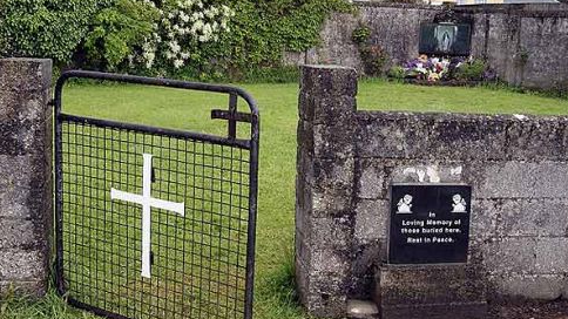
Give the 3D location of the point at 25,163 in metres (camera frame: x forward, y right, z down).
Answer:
(4.26, -1.41, 0.02)

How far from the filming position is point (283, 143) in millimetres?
9749

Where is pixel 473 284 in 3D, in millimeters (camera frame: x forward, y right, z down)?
(4589, 1141, 753)

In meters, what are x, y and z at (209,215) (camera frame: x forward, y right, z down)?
(6.32, -0.61, 0.46)

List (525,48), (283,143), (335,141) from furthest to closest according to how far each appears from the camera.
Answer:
(525,48) > (283,143) > (335,141)

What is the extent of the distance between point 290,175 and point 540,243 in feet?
11.8

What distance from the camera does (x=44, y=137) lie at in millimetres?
4313

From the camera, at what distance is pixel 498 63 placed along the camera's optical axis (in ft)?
66.0

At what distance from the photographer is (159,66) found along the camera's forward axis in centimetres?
1807

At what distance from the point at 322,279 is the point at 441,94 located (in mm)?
13513

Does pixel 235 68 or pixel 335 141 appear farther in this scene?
pixel 235 68

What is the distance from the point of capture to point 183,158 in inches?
301

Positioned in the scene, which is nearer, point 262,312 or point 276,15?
point 262,312

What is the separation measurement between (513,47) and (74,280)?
16.9 metres

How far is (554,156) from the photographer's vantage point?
15.2 ft

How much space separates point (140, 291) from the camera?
4.67 m

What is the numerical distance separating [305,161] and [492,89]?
51.0 ft

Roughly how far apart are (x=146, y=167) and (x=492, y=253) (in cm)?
216

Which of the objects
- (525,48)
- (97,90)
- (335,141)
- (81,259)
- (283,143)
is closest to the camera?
(335,141)

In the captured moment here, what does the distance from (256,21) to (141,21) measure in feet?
11.4

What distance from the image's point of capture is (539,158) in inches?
182

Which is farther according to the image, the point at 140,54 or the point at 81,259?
the point at 140,54

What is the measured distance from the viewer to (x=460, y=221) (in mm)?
4581
